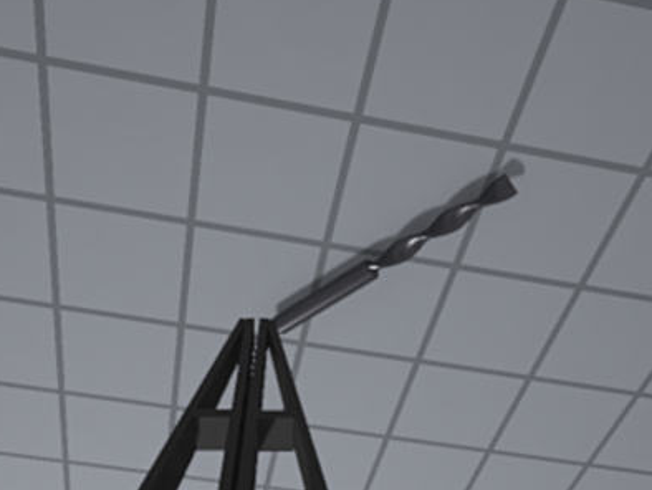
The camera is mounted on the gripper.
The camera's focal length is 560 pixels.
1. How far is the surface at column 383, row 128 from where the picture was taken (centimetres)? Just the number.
17.6
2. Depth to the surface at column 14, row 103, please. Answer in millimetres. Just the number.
170
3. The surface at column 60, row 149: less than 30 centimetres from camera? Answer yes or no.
yes
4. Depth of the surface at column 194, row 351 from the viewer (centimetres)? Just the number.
22.7
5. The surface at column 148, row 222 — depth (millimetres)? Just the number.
194
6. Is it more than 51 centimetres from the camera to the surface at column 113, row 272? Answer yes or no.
no
